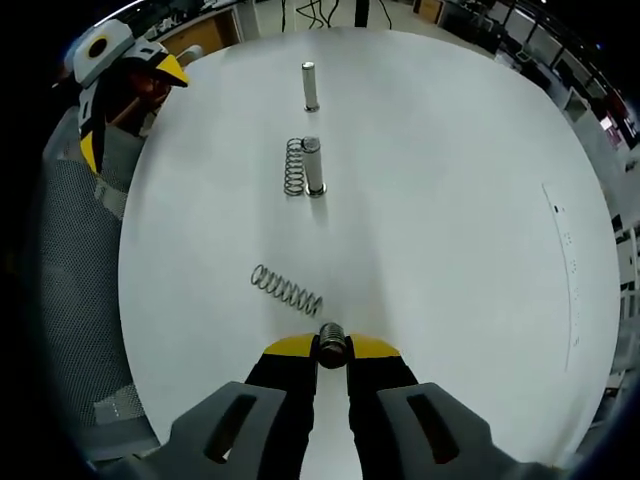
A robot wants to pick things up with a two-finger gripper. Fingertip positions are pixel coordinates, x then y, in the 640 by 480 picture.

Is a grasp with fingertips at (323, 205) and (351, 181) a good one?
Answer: No

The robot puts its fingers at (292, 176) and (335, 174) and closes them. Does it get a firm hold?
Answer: Yes

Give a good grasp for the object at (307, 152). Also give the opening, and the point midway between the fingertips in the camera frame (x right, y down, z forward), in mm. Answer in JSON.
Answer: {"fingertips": [[299, 159], [326, 186]], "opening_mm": 31, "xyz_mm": [-11, -51, 141]}

